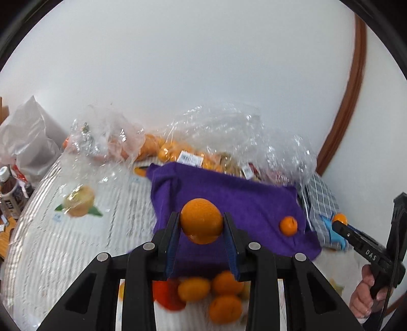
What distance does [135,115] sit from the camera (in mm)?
387

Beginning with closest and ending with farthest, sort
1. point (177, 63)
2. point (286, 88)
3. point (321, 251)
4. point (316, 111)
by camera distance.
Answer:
point (321, 251) → point (177, 63) → point (286, 88) → point (316, 111)

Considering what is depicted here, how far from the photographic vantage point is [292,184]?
426 millimetres

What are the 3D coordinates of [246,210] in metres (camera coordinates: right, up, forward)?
(0.099, -0.075, 0.323)

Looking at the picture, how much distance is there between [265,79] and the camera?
0.394 metres

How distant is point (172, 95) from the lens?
1.250 ft

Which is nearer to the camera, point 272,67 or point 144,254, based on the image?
point 144,254

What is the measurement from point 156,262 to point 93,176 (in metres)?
0.259

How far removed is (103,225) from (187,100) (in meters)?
0.364

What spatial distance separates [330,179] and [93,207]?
2.901ft

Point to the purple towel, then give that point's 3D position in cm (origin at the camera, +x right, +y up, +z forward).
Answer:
[244,201], at (10.0, -5.8, 34.8)

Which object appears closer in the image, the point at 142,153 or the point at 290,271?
the point at 290,271

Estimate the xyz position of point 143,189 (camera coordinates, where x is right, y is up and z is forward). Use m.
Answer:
(-0.110, -0.024, 0.284)

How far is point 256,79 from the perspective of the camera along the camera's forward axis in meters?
0.389

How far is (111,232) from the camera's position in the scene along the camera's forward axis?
0.624 feet

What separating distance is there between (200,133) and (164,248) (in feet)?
1.191

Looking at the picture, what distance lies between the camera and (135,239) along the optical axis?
0.650 feet

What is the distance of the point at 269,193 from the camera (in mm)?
383
